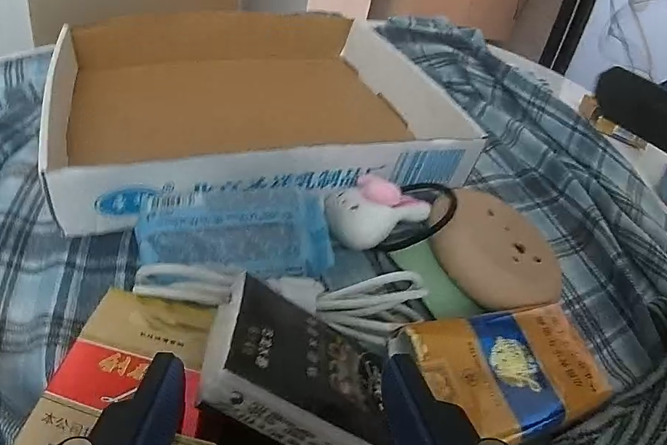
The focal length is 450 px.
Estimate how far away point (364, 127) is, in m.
0.295
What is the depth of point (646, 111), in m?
0.097
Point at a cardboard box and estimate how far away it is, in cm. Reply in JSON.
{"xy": [199, 102], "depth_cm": 28.7}
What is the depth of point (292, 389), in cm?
11.2
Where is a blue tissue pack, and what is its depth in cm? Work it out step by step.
Position in the image: (268, 233)
Edge pixels: (136, 235), (329, 232)
Span in the image = sqrt((329 - 136)**2 + (235 - 232)**2) = 193 px
Physical span ~ 8.0 cm
Depth = focal length * physical span / span in the image = 450 * 8.0 / 193 = 18.7 cm
